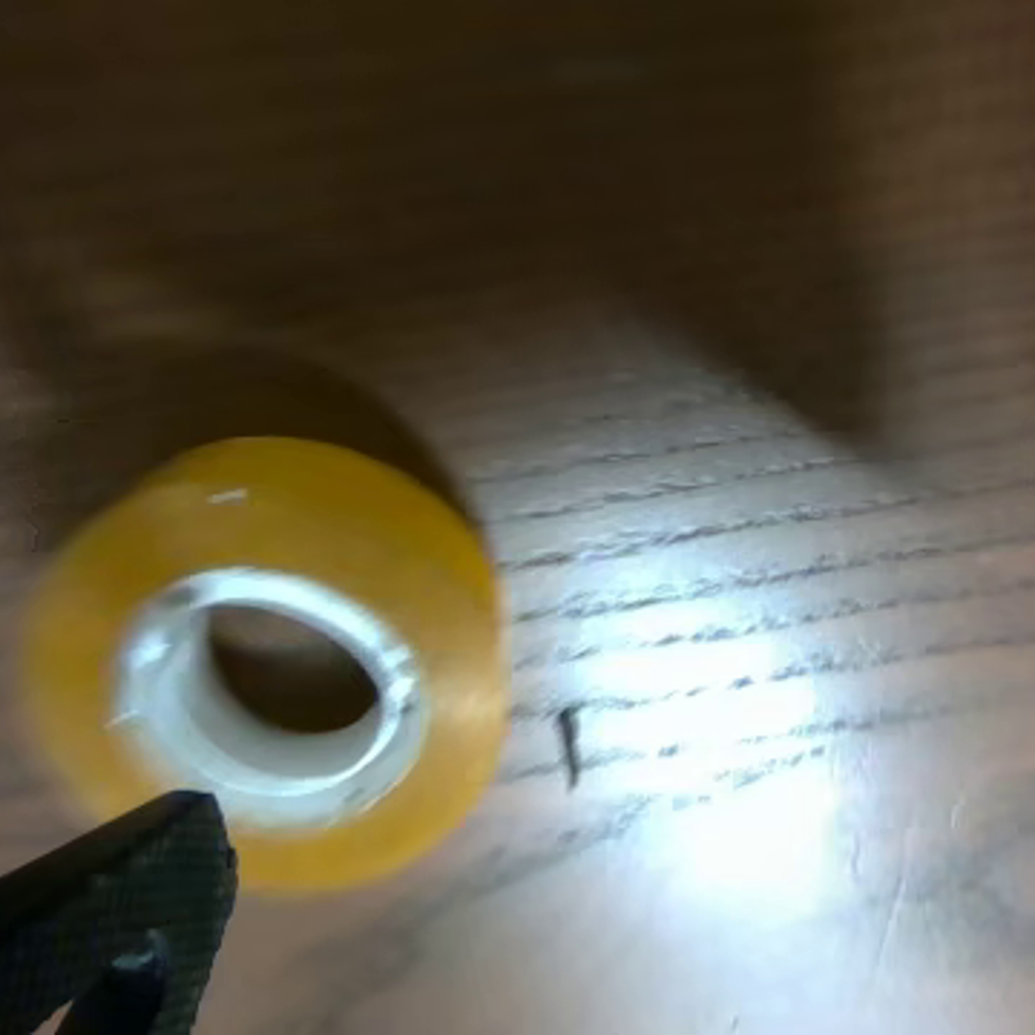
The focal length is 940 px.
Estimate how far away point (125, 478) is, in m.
0.11
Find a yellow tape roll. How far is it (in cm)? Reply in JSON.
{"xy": [277, 521], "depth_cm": 9.9}
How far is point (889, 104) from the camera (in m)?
0.11
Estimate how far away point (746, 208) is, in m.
0.11
